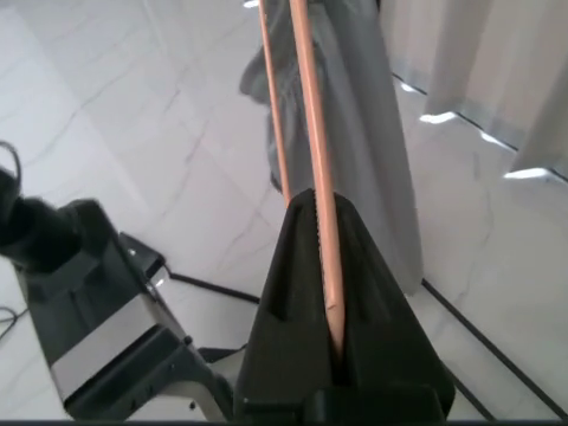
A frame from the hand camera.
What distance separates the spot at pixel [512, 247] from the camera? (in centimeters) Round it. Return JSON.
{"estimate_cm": 123}
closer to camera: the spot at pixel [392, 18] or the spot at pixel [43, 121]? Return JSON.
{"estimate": "spot at pixel [392, 18]"}
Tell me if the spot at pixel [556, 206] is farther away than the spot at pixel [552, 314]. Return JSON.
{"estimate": true}
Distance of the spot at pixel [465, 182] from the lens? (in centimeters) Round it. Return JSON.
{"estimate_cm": 140}
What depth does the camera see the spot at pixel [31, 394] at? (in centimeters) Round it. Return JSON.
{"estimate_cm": 110}
